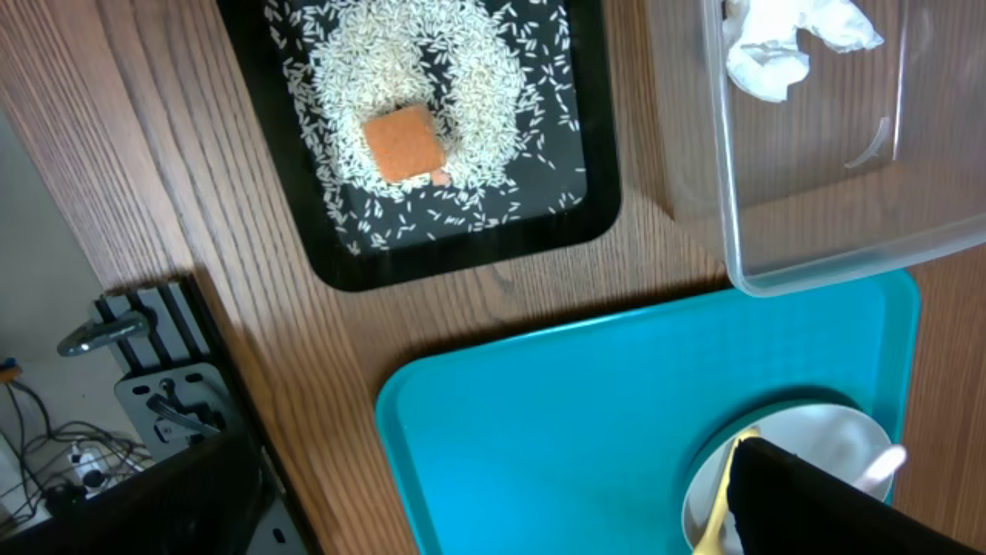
Q: Is the white bowl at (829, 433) located on the left relative to the gripper in this image? (yes/no)
A: no
Q: Is the orange cube located on the left relative to the gripper in this image? (yes/no)
A: yes
Q: Is the black tray at (372, 270) located on the left relative to the gripper in this image? (yes/no)
A: yes
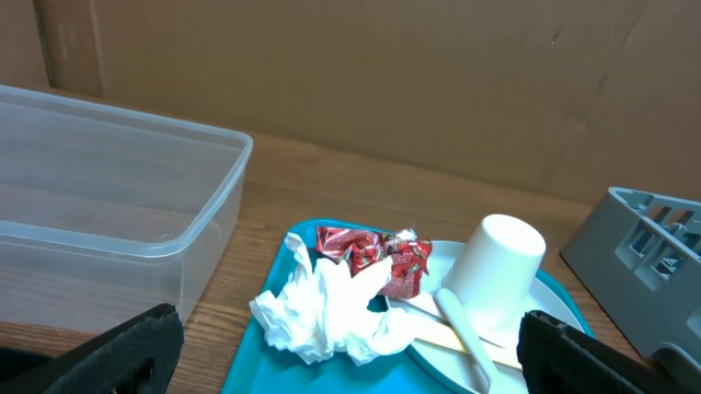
Q: Is the teal tray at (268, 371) located on the left relative to the gripper in this image? (yes/no)
A: yes
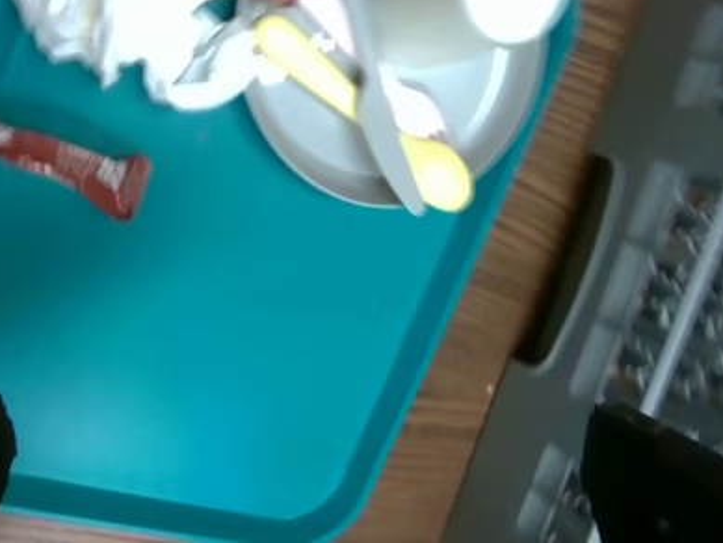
Q: Is the red candy wrapper at (108, 181) located on the left relative to the gripper in this image? (yes/no)
A: yes
